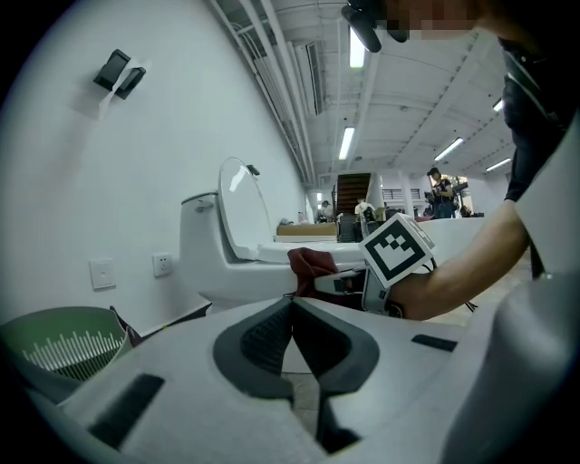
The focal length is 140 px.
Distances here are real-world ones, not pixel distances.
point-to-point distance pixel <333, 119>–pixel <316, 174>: 225 cm.
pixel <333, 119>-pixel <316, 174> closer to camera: Pixel <333, 119>.
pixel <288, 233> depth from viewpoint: 193 cm.
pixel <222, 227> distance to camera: 38 cm.
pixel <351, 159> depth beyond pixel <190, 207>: 325 cm.
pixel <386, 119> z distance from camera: 207 cm.
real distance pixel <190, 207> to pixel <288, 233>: 157 cm.
